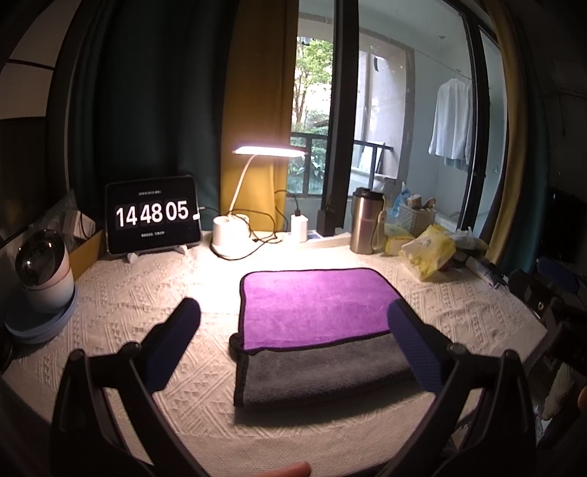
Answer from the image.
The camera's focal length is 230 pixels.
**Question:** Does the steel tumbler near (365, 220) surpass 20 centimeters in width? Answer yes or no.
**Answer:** no

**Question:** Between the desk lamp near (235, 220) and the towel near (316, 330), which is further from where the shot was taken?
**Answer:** desk lamp

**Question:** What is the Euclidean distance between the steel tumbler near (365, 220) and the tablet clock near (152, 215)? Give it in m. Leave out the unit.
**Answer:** 0.530

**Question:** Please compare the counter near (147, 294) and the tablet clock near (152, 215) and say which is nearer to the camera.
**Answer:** counter

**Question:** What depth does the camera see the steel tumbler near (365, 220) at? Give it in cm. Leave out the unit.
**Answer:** 54.1

